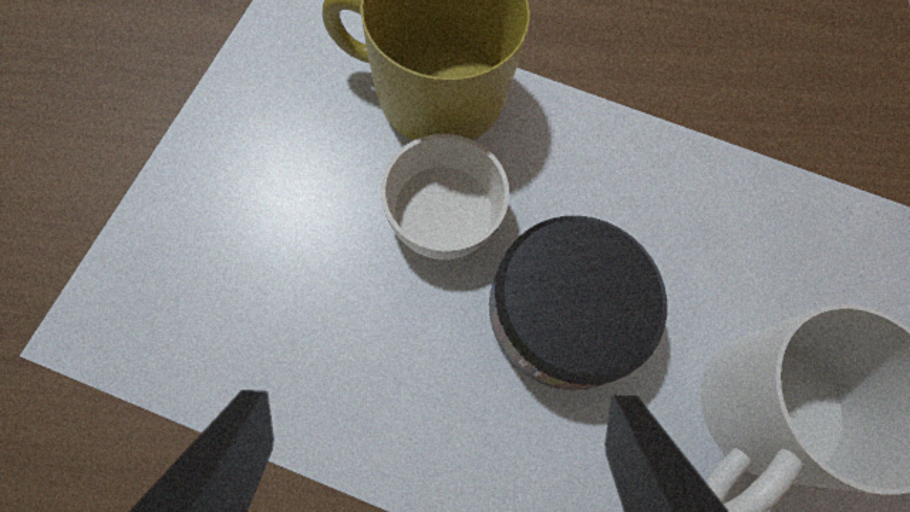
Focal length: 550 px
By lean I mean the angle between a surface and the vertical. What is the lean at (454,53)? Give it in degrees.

90

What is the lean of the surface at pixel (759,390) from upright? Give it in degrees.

0

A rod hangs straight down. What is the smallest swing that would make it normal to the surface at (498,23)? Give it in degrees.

87

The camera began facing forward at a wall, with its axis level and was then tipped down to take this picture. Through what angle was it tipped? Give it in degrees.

71

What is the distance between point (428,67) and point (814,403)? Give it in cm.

28

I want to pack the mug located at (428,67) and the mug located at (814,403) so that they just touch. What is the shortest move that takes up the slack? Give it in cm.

17

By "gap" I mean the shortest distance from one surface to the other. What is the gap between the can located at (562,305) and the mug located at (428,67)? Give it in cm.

7

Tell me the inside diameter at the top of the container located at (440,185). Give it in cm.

6

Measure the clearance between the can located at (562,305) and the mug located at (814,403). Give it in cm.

3

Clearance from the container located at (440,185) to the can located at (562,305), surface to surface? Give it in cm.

1

